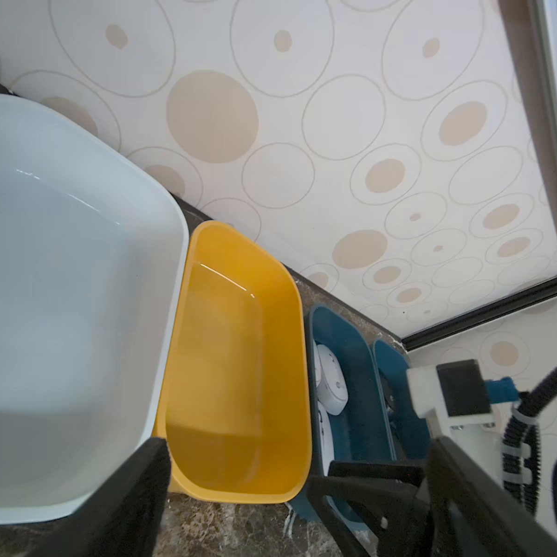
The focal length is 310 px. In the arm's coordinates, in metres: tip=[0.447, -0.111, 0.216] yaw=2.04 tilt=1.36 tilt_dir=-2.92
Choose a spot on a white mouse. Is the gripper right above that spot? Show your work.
White mouse: pixel (332, 391)
Going straight down, the gripper lands at: (49, 530)
Offset right in the image ≈ 0.266 m
Offset up in the image ≈ 0.170 m
Image right, in the arm's axes = (cos(yaw), sin(yaw)) = (cos(2.04), sin(2.04)) = (-0.452, 0.892)
Image up, in the arm's axes = (-sin(yaw), cos(yaw)) = (-0.892, -0.452)
Move = offset right × image right + offset up × image up = 0.266 × (-0.452, 0.892) + 0.170 × (-0.892, -0.452) = (-0.272, 0.160) m
Goal = tip + move = (0.447, -0.111) + (-0.272, 0.160) = (0.175, 0.049) m
Distance to move = √((-0.272)² + 0.160²) = 0.316 m
Lined up (within 0.02 m)? 0.316 ≥ 0.02, so no
